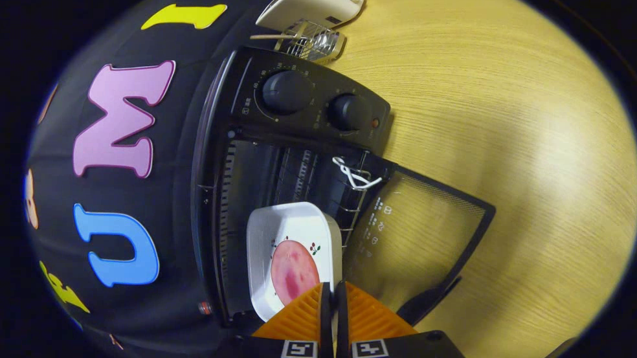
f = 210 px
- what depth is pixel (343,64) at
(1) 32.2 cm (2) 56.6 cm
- 1
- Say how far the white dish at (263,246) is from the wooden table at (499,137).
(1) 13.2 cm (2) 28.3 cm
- 2
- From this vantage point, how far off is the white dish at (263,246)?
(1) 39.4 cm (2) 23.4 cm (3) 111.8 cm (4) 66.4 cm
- 2
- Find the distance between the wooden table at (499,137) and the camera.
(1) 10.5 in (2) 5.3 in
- 2
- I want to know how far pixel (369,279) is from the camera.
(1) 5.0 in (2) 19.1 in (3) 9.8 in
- 3
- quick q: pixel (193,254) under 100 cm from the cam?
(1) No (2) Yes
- 2
